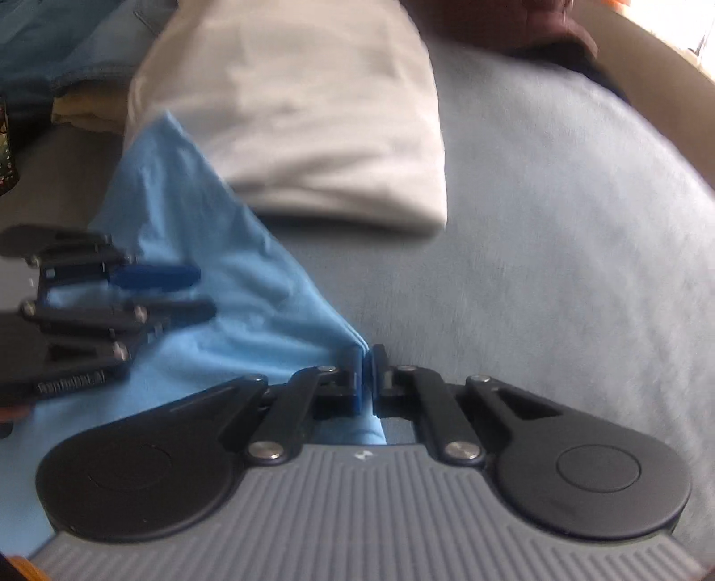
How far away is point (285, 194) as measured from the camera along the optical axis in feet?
0.636

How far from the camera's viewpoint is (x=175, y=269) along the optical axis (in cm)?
15.9

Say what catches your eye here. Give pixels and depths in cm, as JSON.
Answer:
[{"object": "blue shirt", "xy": [187, 214], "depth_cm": 17.7}]

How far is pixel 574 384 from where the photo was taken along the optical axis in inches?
6.42

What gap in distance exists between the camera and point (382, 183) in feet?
0.637

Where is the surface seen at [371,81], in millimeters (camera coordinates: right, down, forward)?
(5, -157, 202)

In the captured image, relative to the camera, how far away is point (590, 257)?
216 mm

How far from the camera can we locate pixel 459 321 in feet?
0.603

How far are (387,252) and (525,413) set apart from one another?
0.148 metres

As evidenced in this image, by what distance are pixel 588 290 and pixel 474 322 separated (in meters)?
0.101

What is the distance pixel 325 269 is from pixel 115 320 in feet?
0.415

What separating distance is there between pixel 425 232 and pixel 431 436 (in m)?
0.172

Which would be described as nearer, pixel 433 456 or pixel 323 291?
pixel 433 456

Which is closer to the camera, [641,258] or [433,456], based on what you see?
[433,456]

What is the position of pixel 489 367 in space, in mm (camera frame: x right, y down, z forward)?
(68, 37, 169)

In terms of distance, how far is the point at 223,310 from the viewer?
0.554 feet

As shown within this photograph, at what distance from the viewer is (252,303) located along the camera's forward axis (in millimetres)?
168

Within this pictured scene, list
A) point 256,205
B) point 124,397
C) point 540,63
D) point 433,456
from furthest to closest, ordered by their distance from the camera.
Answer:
point 540,63 → point 256,205 → point 124,397 → point 433,456
